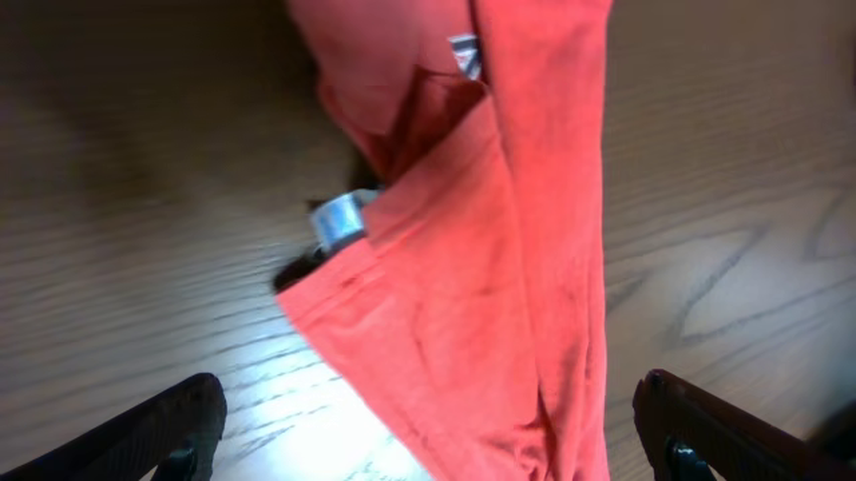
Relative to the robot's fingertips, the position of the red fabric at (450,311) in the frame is higher.
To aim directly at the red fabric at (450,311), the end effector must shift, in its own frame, down.
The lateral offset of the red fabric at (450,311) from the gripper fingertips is 0.8 centimetres right.
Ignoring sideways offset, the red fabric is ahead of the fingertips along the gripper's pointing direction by 7.3 centimetres.
